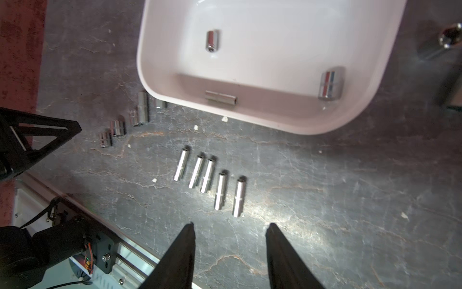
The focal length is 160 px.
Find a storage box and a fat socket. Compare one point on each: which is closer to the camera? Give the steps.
Storage box: pixel (143, 60), depth ≈ 19.8 cm
Fat socket: pixel (331, 84), depth ≈ 17.1 cm
Depths: 17.1 < 19.8
Closer to the camera: fat socket
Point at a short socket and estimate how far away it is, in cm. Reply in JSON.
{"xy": [212, 40], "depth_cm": 22.7}
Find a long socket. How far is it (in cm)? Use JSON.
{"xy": [221, 97], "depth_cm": 22.7}
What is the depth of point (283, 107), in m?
0.201
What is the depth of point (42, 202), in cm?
40.1
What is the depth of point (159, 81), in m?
0.216
